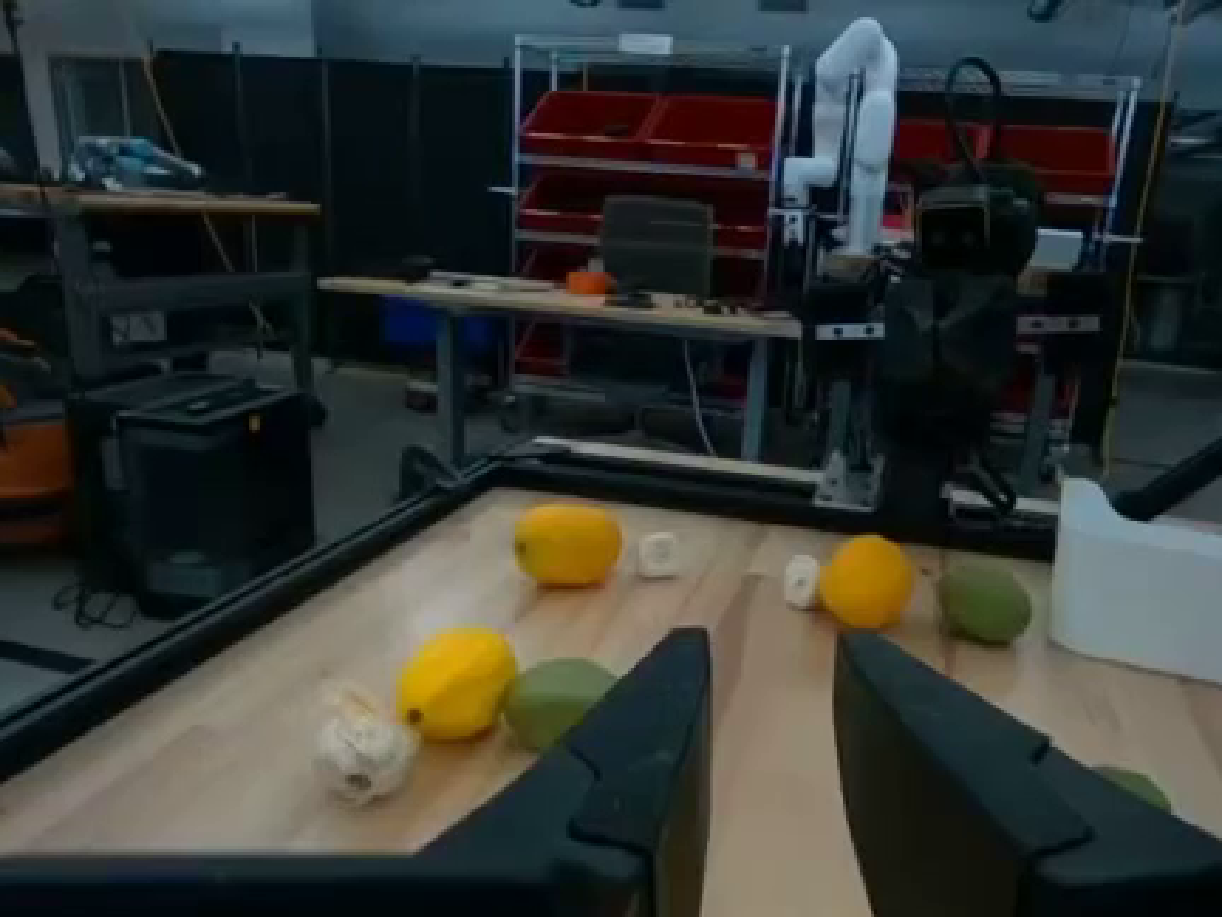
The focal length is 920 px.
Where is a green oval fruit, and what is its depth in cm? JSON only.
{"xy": [988, 609], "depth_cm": 56.6}
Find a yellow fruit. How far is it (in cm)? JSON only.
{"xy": [459, 669], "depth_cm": 41.8}
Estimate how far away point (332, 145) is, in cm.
394.2
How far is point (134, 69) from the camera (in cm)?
377.7
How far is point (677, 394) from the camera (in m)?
3.485
